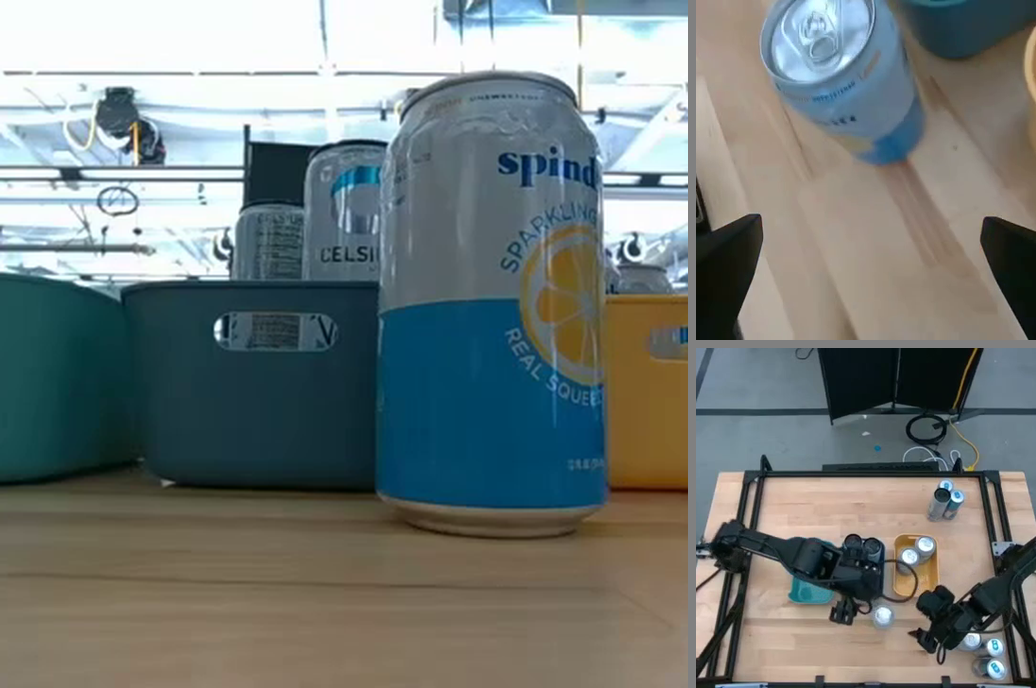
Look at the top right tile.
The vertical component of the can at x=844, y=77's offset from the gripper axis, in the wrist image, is five centimetres up.
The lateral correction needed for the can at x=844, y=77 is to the left.
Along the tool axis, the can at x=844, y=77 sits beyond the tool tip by four centimetres.
